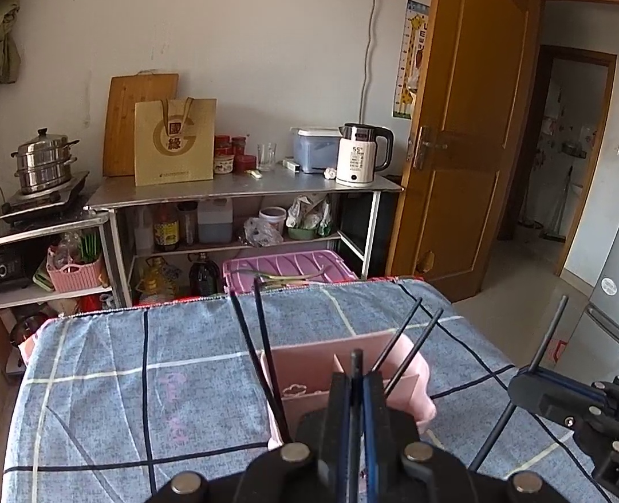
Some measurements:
Tell me how far into the scene pixel (586, 342) sits, measured from the camera.
=> approximately 0.84 metres
Please compare pixel (454, 282) and pixel (519, 57) and say which is nearer to the camera.
=> pixel (519, 57)
So how far away from us is pixel (590, 162) in this picture?
=> approximately 2.10 metres
